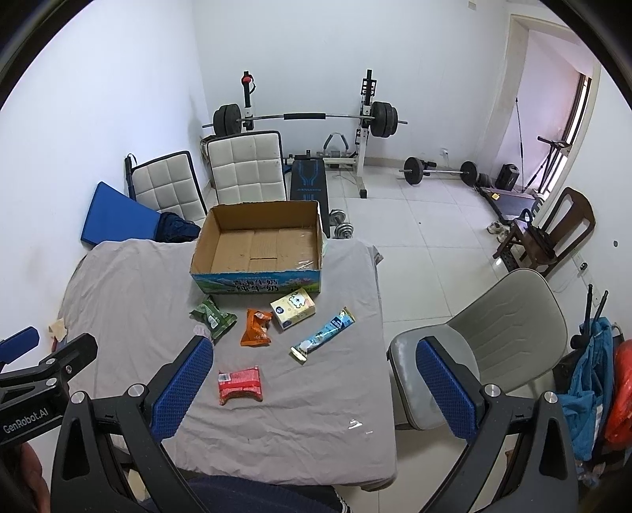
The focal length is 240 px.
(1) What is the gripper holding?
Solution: The gripper isn't holding anything; its jaws are open.
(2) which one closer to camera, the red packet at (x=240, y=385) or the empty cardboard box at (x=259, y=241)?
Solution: The red packet
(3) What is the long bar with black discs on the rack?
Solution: It is a barbell loaded with weight plates.
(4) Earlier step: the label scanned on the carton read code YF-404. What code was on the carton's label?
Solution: The code on the carton's label was YF-404.
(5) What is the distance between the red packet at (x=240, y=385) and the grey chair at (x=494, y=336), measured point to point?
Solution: 84.7 centimeters
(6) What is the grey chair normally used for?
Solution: Sitting on
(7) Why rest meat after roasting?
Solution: Resting lets the juices redistribute so the meat stays moist when cut.
